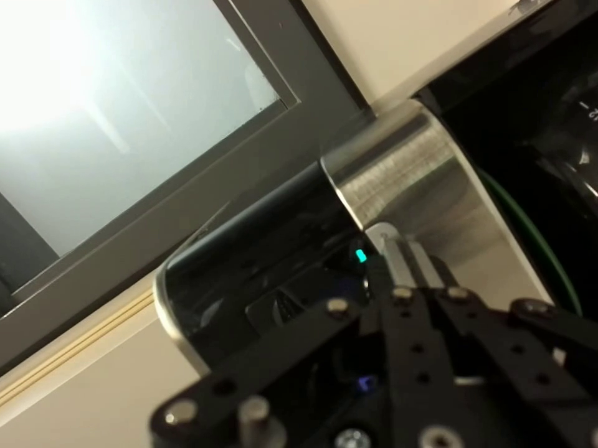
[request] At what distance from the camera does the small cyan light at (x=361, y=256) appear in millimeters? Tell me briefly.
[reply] Close to 179 millimeters.
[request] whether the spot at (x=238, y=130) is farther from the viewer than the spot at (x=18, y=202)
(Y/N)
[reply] N
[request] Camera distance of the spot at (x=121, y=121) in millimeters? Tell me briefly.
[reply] 623 millimeters.
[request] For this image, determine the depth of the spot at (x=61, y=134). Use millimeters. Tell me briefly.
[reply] Roughly 645 millimeters.
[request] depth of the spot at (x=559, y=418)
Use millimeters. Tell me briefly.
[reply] Roughly 74 millimeters from the viewpoint.
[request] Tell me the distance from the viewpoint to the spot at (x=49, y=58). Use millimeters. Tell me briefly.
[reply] 612 millimeters from the camera.
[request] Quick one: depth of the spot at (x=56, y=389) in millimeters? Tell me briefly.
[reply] 557 millimeters or so.
